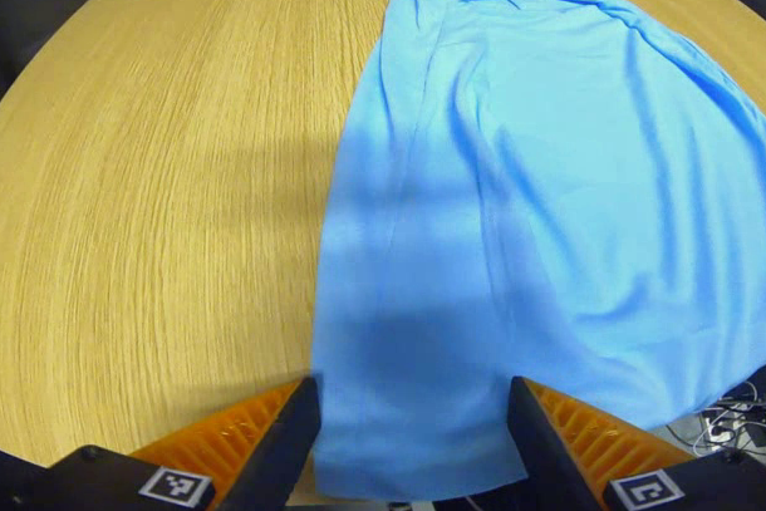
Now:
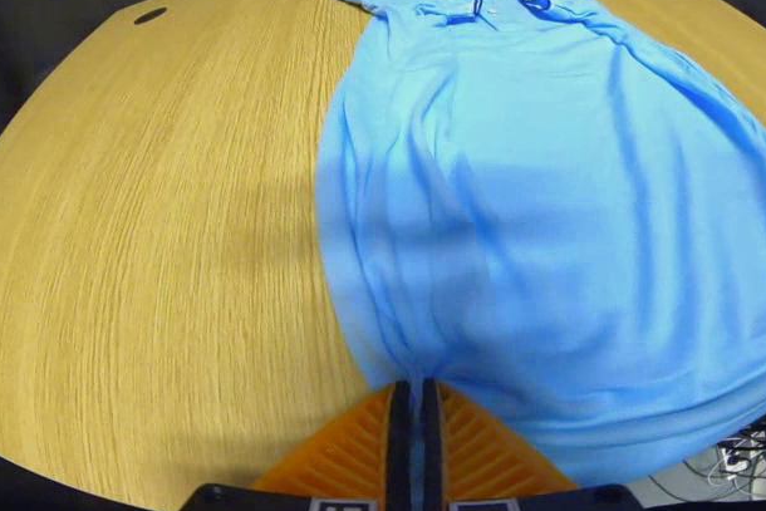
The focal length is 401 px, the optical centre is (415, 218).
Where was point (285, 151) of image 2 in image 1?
[325, 121]
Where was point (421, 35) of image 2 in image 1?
[448, 10]
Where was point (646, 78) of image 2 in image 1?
[658, 62]
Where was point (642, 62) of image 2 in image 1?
[654, 46]
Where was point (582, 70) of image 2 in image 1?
[601, 51]
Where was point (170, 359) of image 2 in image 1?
[225, 335]
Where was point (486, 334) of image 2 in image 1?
[538, 296]
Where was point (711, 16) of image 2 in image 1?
[712, 4]
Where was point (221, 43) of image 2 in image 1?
[236, 11]
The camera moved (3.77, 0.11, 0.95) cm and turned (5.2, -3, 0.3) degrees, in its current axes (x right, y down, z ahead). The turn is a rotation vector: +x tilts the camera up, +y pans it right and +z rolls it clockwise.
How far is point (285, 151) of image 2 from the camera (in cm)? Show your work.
Match in image 1: (325, 121)
Lens distortion: too large to triangulate
Estimated depth ≈ 24.0 cm
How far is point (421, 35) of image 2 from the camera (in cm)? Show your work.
Match in image 1: (448, 10)
Lens distortion: too large to triangulate
Estimated depth ≈ 30.5 cm
